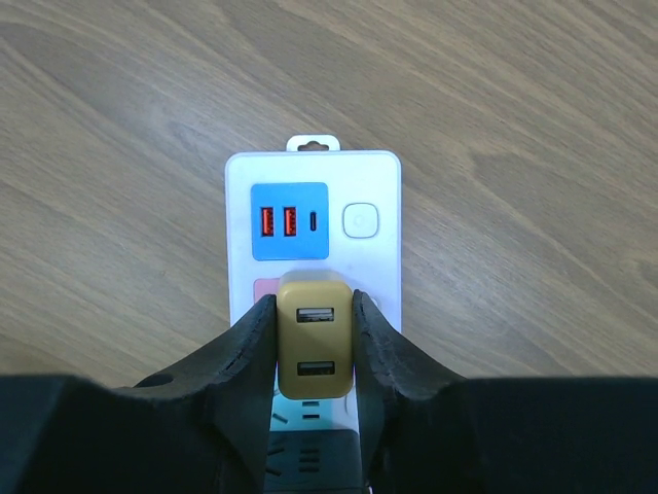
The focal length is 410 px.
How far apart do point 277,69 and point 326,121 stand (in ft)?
0.118

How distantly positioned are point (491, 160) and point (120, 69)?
0.195 metres

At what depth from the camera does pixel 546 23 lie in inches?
8.15

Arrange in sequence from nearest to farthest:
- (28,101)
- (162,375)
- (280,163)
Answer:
(162,375) < (280,163) < (28,101)

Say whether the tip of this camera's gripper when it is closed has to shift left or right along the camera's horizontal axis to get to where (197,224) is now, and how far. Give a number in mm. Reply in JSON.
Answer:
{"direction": "left", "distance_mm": 63}

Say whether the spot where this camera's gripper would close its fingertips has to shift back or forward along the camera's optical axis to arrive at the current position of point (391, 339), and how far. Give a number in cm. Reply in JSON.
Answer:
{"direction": "back", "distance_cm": 5.1}

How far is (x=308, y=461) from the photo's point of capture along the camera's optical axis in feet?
0.526

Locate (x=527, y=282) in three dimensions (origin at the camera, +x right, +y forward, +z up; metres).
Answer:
(0.106, 0.218, -0.018)

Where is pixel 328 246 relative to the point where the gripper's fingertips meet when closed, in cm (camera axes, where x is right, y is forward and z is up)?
(0.4, 3.2, 2.1)

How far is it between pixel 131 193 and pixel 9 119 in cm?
7.0

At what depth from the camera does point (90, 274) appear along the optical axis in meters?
0.209

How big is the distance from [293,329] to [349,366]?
0.024 m

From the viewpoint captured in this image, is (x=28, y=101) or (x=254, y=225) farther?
(x=28, y=101)

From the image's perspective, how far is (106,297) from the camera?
0.210m

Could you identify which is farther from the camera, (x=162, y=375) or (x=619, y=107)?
(x=619, y=107)

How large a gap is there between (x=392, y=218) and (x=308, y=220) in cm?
3.7

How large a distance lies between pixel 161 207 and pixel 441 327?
0.160m

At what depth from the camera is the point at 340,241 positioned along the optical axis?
18.2 cm

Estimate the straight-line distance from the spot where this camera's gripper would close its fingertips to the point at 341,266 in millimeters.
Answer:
37

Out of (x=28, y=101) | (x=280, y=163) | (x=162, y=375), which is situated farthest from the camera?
(x=28, y=101)

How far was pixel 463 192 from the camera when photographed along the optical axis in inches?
8.37

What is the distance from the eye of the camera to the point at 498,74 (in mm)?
208

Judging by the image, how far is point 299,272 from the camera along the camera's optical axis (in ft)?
0.570

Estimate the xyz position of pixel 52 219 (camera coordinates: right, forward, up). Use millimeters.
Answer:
(-143, 206, 15)

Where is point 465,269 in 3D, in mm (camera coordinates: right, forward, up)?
(71, 216, -10)

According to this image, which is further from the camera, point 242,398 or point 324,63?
point 324,63

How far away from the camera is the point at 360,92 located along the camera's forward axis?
0.206 m
